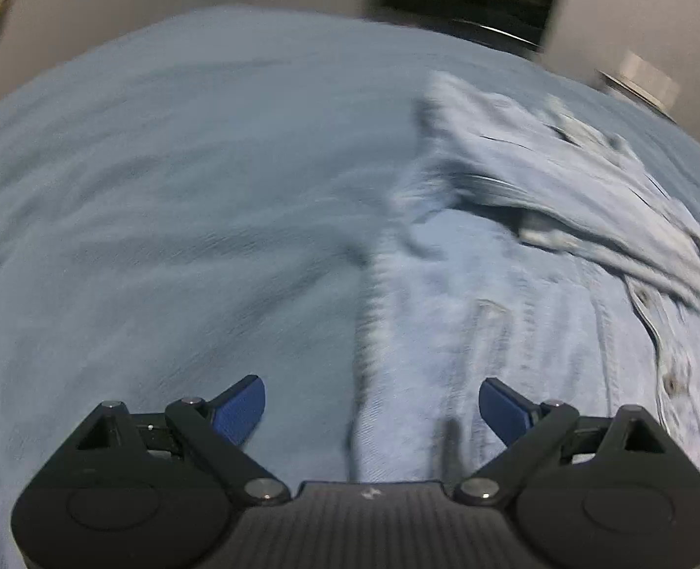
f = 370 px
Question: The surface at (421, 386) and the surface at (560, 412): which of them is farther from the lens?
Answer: the surface at (421, 386)

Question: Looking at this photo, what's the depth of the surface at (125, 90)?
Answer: 34.2 centimeters

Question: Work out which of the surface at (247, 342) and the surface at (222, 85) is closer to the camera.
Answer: the surface at (247, 342)

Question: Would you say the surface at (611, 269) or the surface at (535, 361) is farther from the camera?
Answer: the surface at (611, 269)

